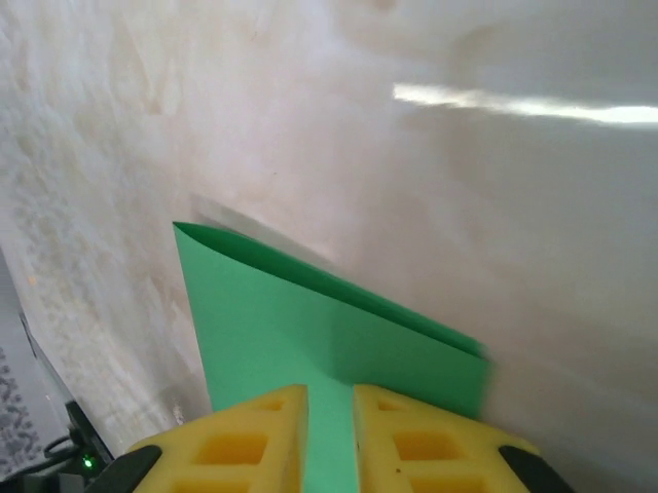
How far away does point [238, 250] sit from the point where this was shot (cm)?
around 11.7 centimeters
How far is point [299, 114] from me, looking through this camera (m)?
around 0.086 meters
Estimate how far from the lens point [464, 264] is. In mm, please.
around 70 millimeters
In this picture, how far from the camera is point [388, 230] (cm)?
around 7.9 centimeters
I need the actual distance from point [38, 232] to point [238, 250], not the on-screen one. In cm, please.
around 27.3 centimeters
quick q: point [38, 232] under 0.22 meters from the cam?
no
